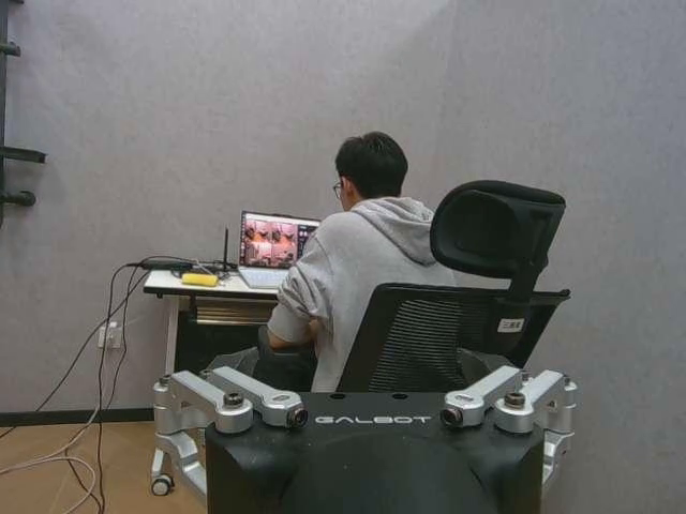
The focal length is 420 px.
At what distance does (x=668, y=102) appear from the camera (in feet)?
3.575

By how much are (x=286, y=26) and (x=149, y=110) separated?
0.695 meters

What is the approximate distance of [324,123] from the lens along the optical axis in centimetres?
194.4

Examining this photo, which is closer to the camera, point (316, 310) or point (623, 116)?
point (316, 310)

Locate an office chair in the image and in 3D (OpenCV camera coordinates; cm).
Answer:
[461,333], at (22.6, 13.6, 76.8)

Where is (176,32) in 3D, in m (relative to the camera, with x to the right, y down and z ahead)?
(-0.659, -0.928, 1.698)

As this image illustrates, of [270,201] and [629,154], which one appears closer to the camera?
[629,154]

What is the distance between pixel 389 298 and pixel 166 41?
158.4 centimetres

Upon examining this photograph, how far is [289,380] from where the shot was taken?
1.009 meters

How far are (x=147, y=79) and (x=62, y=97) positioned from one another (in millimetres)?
321

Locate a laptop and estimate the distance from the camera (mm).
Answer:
(270,239), 1746 mm

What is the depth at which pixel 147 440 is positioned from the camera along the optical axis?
1.745 meters

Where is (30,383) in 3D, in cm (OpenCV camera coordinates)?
(-127.6, 51.6, 172.6)

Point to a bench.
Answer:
(194, 287)

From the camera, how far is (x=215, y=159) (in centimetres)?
182.0

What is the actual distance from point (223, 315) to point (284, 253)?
0.414m

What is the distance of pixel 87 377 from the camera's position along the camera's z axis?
1789 mm

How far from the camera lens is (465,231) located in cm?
71.6

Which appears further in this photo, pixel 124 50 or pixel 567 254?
pixel 124 50

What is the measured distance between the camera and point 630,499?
1099mm
